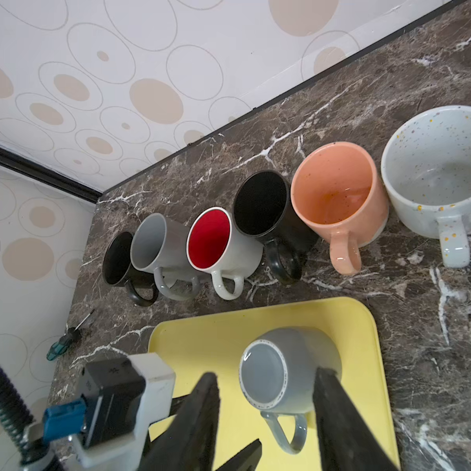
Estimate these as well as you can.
Question: Which of the dark mug at (x=265, y=218) or the plain grey mug at (x=281, y=360) would a ball rolled straight from the camera at constant speed hit first, if aimed at each in turn?
Answer: the plain grey mug

Question: Would the plain grey mug at (x=281, y=360) lead if the dark mug at (x=265, y=218) and the plain grey mug at (x=281, y=360) got reeled in toward the camera together?
Answer: yes

